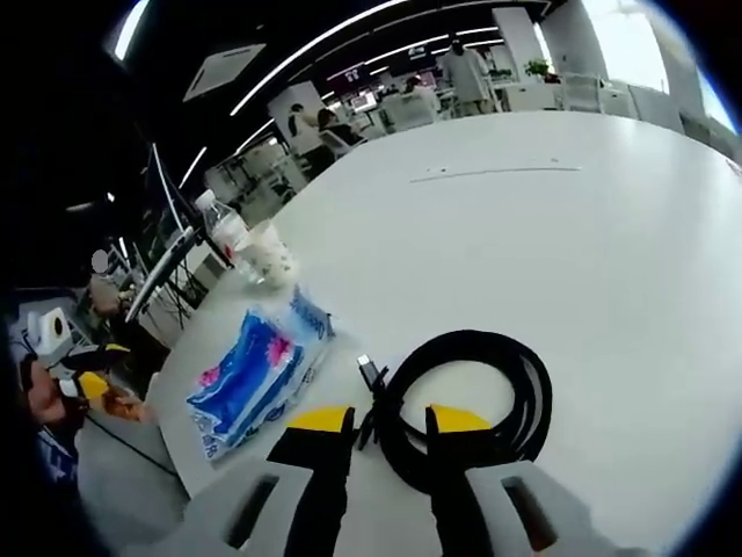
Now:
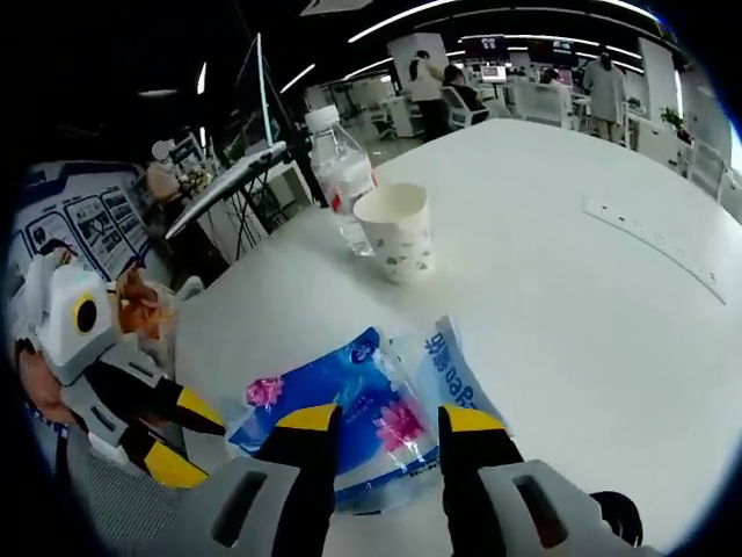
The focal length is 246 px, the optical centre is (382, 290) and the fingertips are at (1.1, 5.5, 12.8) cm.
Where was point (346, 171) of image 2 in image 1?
[227, 227]
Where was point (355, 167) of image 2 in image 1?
[232, 223]
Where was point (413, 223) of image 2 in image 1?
[266, 239]
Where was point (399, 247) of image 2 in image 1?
[263, 259]
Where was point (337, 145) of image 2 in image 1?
[218, 214]
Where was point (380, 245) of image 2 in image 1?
[255, 263]
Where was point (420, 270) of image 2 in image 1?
[286, 271]
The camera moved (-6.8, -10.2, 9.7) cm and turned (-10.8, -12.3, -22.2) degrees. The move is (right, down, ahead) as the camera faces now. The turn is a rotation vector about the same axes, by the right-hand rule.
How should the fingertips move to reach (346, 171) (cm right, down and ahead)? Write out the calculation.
Same point in image 1: (227, 227)
Lens distortion: too large to triangulate
Depth by eye ≈ 21.2 cm
Right of the camera ≈ -3.5 cm
Down from the camera ≈ -11.4 cm
From the fingertips = (right, down, depth) − fingertips = (-3.5, -11.4, 21.2) − (1.1, 5.5, 12.8) = (-4.6, -16.9, 8.4) cm
Is that point where the fingertips would close? no
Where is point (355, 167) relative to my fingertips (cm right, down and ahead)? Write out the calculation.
Same point in image 1: (232, 223)
Lens distortion: too large to triangulate
Depth by eye ≈ 21.5 cm
Right of the camera ≈ -2.7 cm
Down from the camera ≈ -11.9 cm
From the fingertips = (right, down, depth) − fingertips = (-2.7, -11.9, 21.5) − (1.1, 5.5, 12.8) = (-3.8, -17.4, 8.7) cm
Is that point where the fingertips would close? no
